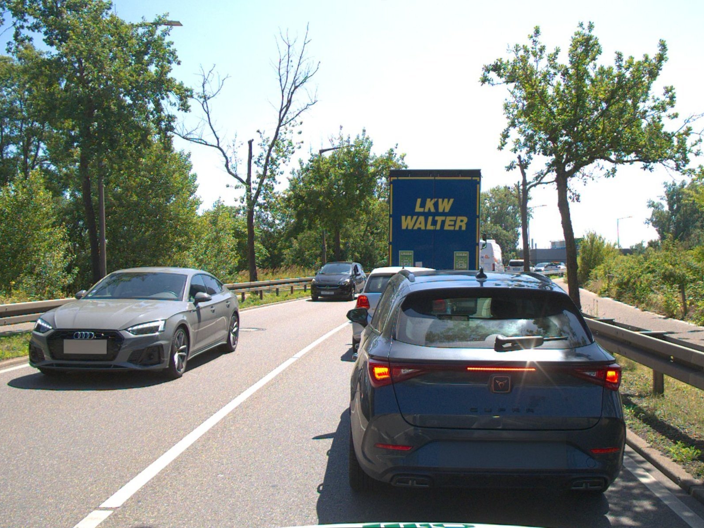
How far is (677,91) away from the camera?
1562cm

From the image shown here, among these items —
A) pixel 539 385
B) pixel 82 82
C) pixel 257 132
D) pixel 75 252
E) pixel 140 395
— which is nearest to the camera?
pixel 539 385

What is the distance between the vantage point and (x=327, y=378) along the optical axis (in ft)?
31.7

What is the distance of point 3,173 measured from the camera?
38.4 m

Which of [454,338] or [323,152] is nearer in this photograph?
[454,338]

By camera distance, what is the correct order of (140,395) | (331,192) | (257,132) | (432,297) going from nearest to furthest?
(432,297)
(140,395)
(257,132)
(331,192)

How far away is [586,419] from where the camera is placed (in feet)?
12.5

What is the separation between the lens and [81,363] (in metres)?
9.63

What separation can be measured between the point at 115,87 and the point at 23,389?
8524 millimetres

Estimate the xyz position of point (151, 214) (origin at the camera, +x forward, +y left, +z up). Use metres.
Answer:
(29.15, 8.13, 1.90)

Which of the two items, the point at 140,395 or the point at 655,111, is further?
the point at 655,111

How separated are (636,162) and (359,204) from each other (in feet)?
88.3

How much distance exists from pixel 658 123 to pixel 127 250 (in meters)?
22.5

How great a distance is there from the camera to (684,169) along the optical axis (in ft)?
44.4

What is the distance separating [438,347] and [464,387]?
27 cm

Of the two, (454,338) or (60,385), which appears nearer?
(454,338)

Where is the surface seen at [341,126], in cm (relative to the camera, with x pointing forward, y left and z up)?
(4077, 62, 754)

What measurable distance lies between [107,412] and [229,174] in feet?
69.9

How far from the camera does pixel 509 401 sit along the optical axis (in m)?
3.82

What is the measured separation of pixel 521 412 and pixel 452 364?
1.44ft

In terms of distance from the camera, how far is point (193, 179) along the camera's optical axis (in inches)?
1287

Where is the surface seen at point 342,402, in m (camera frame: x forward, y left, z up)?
(7.89, 0.10, -1.47)

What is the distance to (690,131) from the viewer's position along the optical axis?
15.0 m
